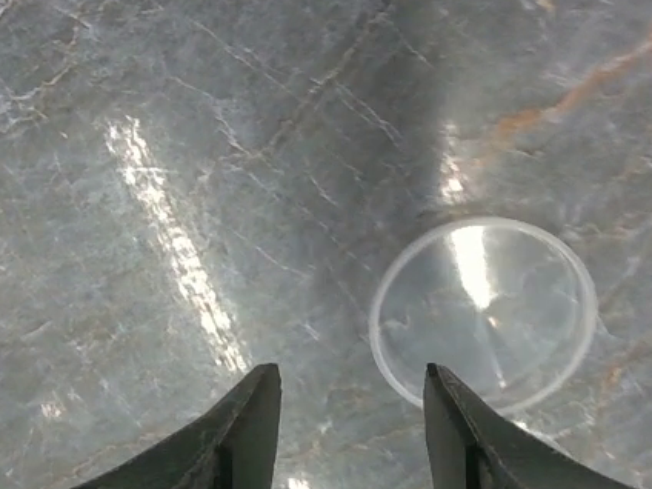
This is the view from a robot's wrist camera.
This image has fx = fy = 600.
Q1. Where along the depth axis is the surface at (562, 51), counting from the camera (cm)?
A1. approximately 15.3 cm

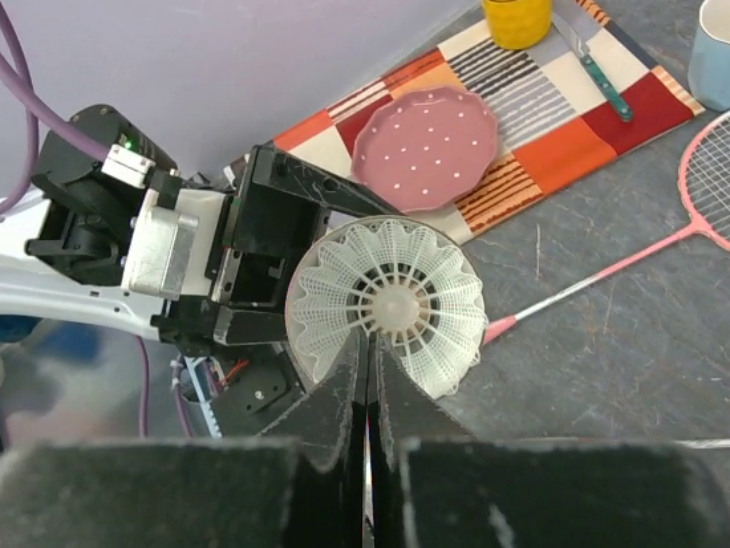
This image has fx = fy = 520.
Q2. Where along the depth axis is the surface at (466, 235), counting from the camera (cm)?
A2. approximately 61.1 cm

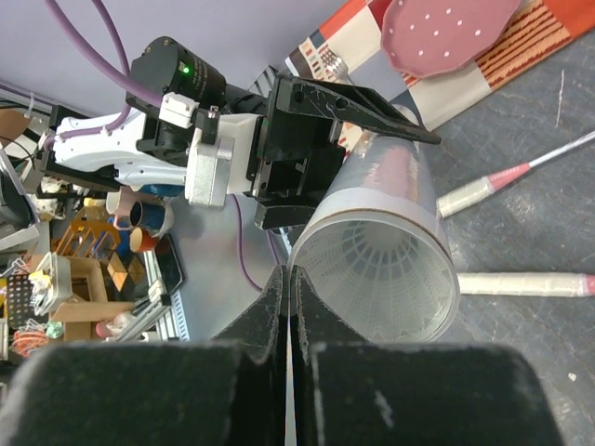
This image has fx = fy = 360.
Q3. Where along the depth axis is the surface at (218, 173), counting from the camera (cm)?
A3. approximately 22.8 cm

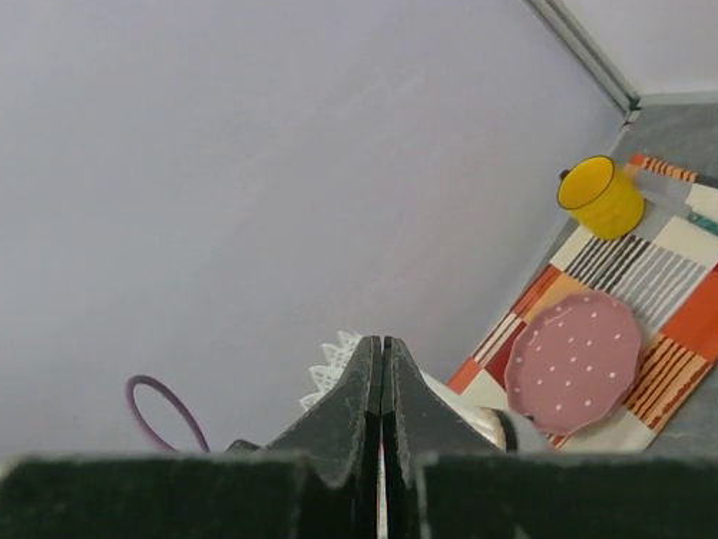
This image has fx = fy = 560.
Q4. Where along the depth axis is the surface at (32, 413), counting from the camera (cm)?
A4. approximately 73.9 cm

